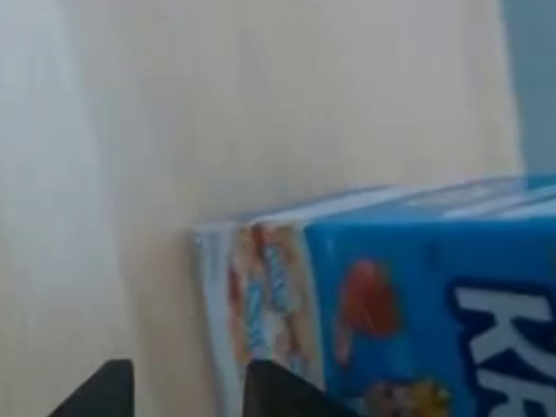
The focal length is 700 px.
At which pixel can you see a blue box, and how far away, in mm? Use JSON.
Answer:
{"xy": [546, 347], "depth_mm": 80}

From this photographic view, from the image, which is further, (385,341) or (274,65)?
(274,65)

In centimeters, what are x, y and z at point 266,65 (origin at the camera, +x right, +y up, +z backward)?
(-0.3, 3.0, -15.3)

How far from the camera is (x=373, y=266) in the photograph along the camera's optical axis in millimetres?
100

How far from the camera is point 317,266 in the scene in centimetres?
10.9

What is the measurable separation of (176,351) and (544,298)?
8.3 centimetres

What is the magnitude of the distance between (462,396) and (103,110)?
0.085m

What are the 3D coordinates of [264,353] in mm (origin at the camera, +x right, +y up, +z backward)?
(-3, -26, -125)

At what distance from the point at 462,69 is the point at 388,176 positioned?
1.26 inches

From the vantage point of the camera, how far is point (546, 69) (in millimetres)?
1574

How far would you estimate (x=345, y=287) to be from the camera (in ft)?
0.343

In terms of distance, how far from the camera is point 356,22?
6.45 inches

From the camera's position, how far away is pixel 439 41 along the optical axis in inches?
6.87

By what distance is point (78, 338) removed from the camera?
0.133 m

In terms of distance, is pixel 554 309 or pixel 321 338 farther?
pixel 321 338

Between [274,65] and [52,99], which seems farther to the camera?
[274,65]

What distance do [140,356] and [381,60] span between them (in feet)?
0.280

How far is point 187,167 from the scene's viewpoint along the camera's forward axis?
14.5cm
